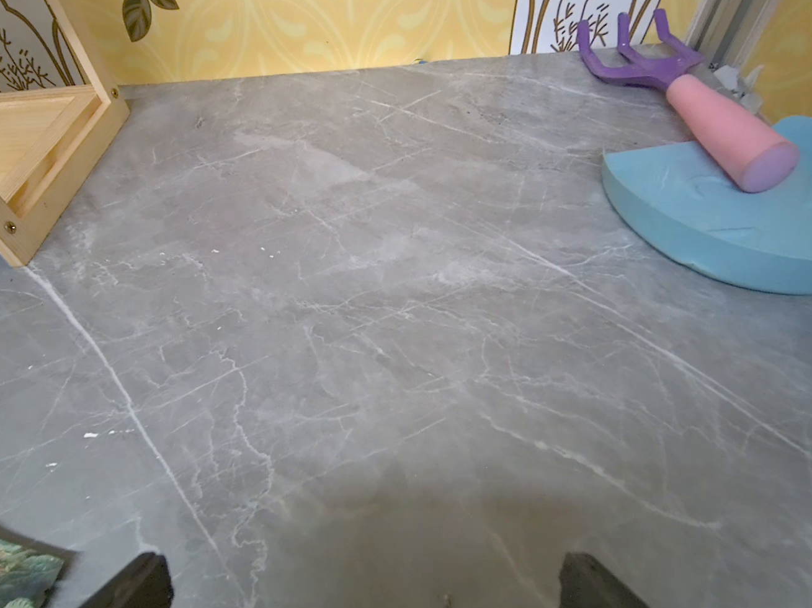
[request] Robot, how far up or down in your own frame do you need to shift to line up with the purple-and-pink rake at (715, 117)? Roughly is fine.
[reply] Move 86 mm up.
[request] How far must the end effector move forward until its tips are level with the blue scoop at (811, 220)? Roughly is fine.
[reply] 146 mm more.
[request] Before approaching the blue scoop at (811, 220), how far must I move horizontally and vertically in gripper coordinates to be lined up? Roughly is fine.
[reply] It's 221 mm to the right and 44 mm up.
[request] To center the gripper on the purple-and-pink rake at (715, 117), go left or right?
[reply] Right!
